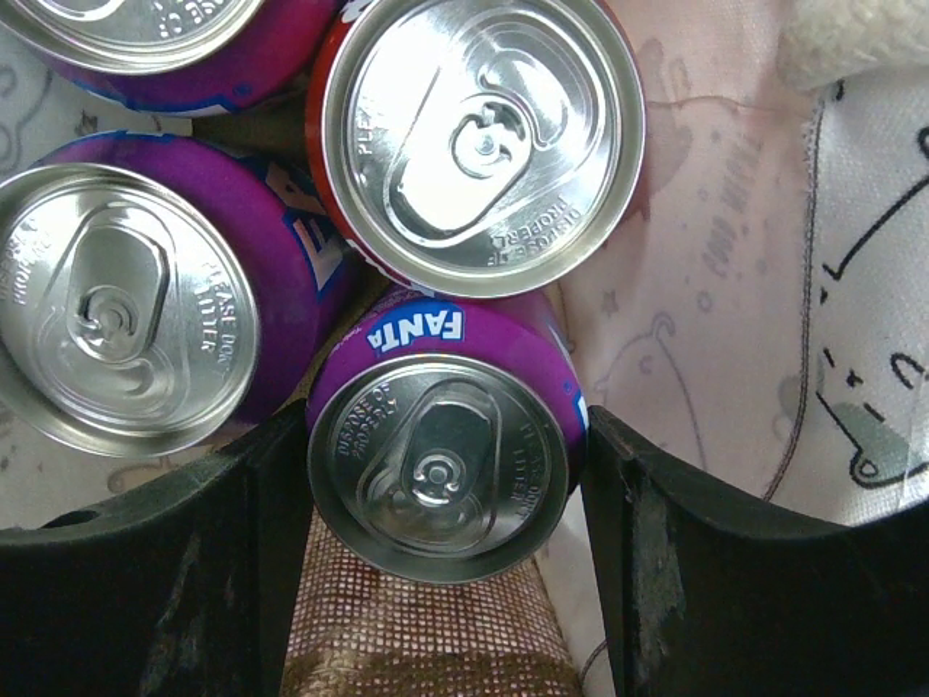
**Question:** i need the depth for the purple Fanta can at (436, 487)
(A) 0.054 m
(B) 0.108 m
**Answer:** B

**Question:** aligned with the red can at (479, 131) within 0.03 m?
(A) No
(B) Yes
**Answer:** A

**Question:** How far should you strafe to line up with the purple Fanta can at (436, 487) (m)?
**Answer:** Left 0.004 m

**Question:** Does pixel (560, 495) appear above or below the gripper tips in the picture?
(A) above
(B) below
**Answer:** B

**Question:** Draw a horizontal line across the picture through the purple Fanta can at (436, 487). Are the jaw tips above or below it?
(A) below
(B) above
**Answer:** B

